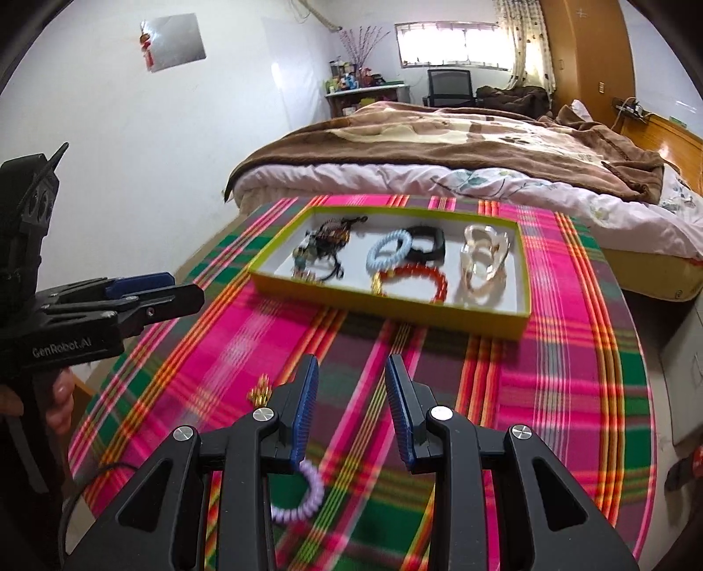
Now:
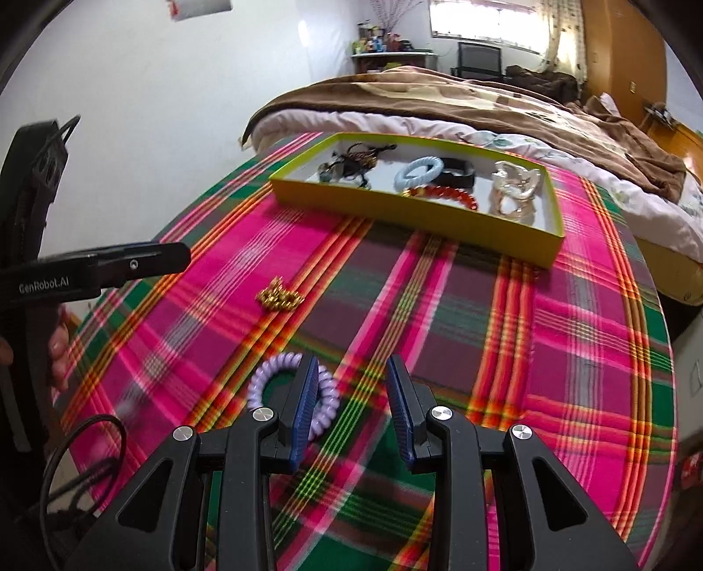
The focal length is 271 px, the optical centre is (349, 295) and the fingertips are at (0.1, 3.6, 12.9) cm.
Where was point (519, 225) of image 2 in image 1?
[484, 312]
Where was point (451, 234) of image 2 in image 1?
[420, 321]
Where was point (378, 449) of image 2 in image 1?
[359, 523]
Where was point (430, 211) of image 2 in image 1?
[398, 305]
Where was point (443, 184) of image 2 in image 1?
[414, 260]
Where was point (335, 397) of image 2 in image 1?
[320, 487]
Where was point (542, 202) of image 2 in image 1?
[514, 261]
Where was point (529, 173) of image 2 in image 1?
[498, 238]
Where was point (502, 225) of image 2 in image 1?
[468, 314]
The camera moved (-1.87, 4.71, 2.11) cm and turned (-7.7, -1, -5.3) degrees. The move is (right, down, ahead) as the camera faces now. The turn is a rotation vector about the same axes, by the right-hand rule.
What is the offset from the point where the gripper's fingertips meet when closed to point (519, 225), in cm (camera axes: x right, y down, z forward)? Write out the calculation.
In image 1: (484, 312)
Lens distortion: too large to triangulate
Depth by eye: about 16.3 cm
Right of the camera: about 12.3 cm
Down from the camera: about -5.0 cm
Offset = (right, down, depth) - fingertips = (12.3, -5.0, 16.3) - (0.1, 3.6, 12.9) = (12.2, -8.6, 3.4) cm
Is that point where the fingertips would close? no
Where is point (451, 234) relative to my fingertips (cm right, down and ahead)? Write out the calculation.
In image 1: (420, 321)
Lens distortion: too large to triangulate
Depth by eye: about 20.4 cm
Right of the camera: about 8.2 cm
Down from the camera: about -4.9 cm
Offset = (right, down, depth) - fingertips = (8.2, -4.9, 20.4) - (0.1, 3.6, 12.9) = (8.1, -8.5, 7.5) cm
Is that point where the fingertips would close? no
